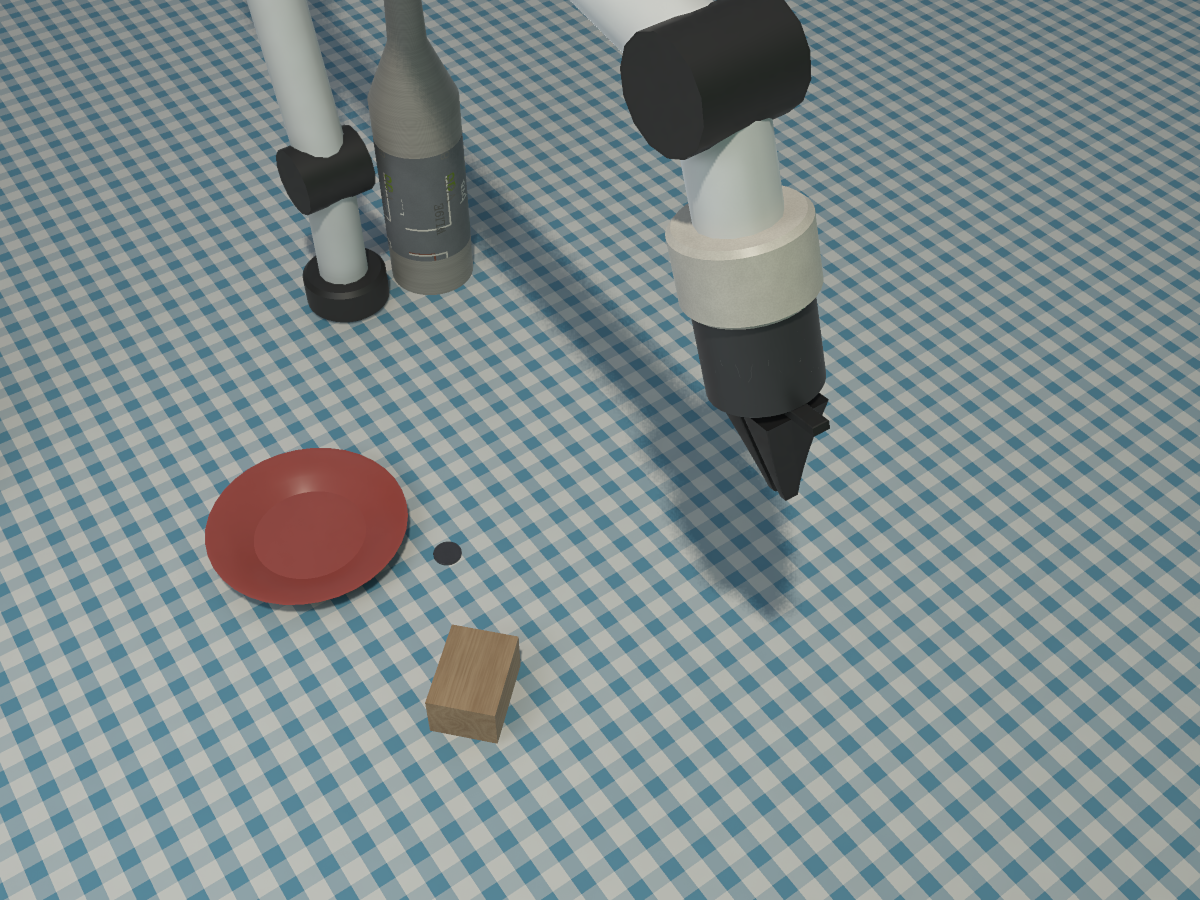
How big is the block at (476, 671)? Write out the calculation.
Actual size ≈ 7.2 cm
Edges: (457, 735), (488, 631)
Size in the image = √((488 − 457)² + (735 − 631)²) = 109 px
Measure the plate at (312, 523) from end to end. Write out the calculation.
Actual size ≈ 15.2 cm
Edges: (207, 554), (404, 498)
Size in the image = √((404 − 207)² + (554 − 498)²) = 205 px
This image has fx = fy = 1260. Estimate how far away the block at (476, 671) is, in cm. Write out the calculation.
Depth = focal length × actual size / size in the image = 1260 × 7.2 / 109 = 83.2 cm
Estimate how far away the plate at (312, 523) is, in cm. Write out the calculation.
Depth = focal length × actual size / size in the image = 1260 × 15.2 / 205 = 93.4 cm
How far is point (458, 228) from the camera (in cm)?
112.8
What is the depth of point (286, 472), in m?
1.004
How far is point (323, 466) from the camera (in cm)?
100.8
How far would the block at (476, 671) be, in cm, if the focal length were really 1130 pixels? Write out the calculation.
Depth = focal length × actual size / size in the image = 1130 × 7.2 / 109 = 74.6 cm
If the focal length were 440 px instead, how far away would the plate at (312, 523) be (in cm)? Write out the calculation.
Depth = focal length × actual size / size in the image = 440 × 15.2 / 205 = 32.6 cm
